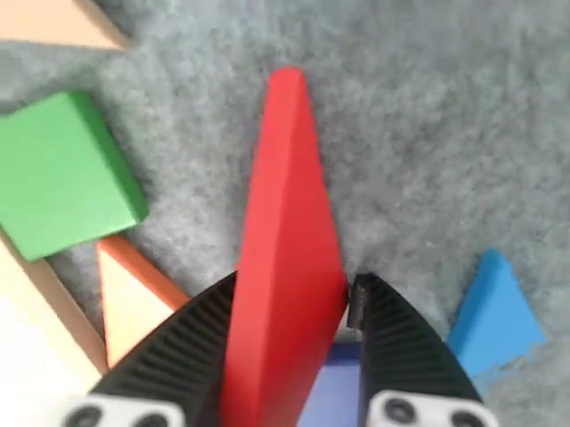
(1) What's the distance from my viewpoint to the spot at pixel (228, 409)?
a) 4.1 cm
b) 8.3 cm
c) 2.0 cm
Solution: b)
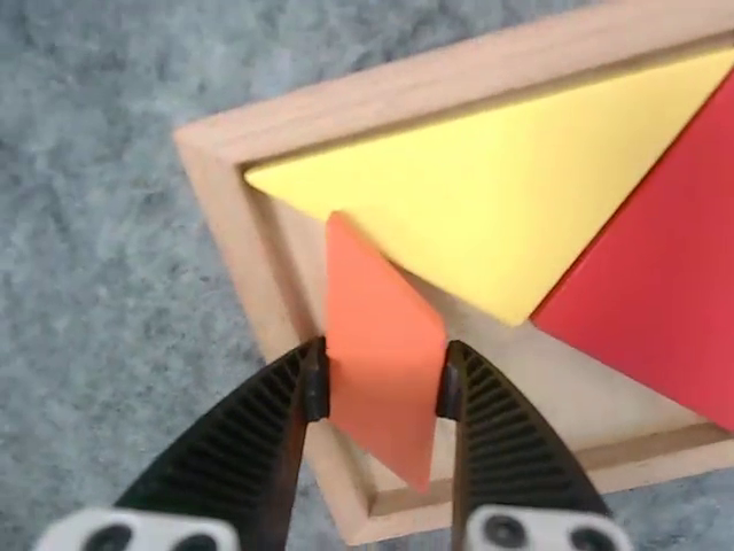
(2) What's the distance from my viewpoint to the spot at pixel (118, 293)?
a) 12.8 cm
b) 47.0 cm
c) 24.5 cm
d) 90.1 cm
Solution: a)
